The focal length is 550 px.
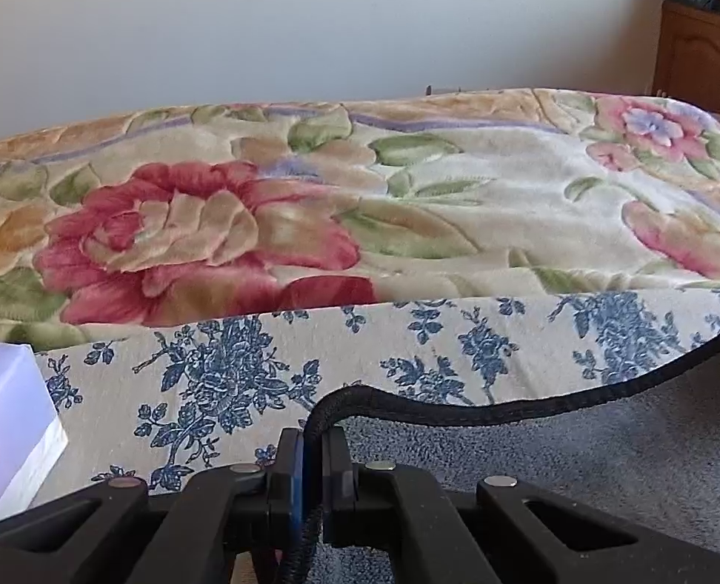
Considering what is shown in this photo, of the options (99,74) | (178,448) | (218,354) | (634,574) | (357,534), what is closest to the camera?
(634,574)

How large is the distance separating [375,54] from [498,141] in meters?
0.872

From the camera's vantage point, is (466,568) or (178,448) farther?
(178,448)

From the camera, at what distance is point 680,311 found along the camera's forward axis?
315mm

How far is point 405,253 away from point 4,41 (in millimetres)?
1303

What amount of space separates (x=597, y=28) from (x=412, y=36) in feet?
1.870

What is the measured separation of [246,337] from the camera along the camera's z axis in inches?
11.06

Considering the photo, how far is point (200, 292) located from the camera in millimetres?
350

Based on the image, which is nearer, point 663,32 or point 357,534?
point 357,534

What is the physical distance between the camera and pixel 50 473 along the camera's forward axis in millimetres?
200

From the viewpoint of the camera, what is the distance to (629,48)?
1413 mm

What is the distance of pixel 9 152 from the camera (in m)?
0.557

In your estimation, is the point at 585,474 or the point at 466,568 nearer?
the point at 466,568

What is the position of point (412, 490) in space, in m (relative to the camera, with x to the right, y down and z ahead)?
(0.010, 0.035, 0.093)

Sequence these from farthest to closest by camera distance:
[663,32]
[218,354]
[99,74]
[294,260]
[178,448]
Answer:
[663,32]
[99,74]
[294,260]
[218,354]
[178,448]

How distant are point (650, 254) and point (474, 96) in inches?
14.09

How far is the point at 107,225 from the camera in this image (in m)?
0.428

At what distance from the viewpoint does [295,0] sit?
1.218 metres

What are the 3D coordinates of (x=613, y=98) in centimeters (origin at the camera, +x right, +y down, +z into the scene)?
(37.7, -28.5, 71.8)

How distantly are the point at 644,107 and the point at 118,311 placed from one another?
2.490 feet

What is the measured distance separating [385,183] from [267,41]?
3.106ft

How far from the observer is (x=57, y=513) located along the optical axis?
2.92 inches

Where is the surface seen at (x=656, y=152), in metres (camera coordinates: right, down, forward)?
(0.391, -0.184, 0.633)
